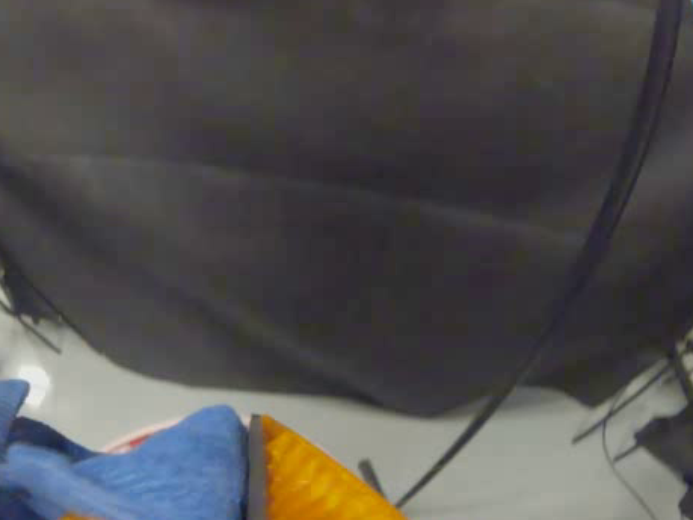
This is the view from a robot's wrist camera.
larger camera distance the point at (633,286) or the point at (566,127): the point at (633,286)
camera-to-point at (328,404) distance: 1013 mm
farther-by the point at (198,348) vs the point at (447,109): 319 mm
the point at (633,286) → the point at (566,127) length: 398 mm
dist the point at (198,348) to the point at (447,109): 659 mm
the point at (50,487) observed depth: 84 mm
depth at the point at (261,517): 86 mm
